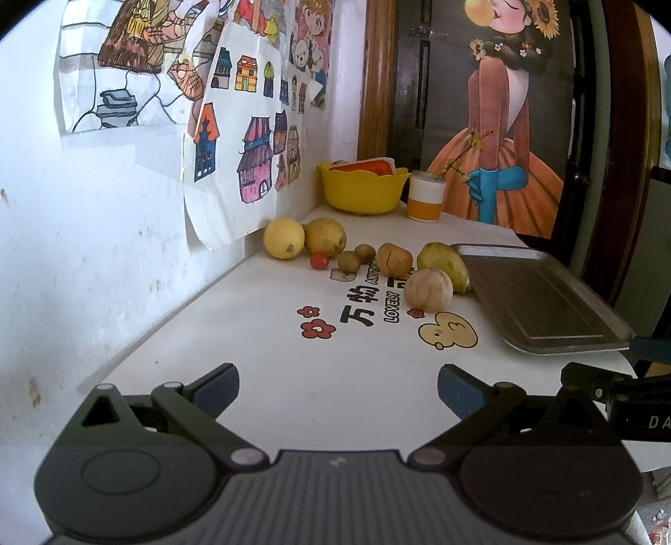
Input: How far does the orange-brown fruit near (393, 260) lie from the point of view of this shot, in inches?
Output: 14.6 inches
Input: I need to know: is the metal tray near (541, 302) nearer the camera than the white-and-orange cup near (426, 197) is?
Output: Yes
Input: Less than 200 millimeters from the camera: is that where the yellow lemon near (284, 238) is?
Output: No
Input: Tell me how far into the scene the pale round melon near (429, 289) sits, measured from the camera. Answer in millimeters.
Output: 309 millimeters
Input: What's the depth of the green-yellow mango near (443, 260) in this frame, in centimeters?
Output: 34.9 centimeters
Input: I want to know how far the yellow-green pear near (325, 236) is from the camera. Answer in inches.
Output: 15.9 inches
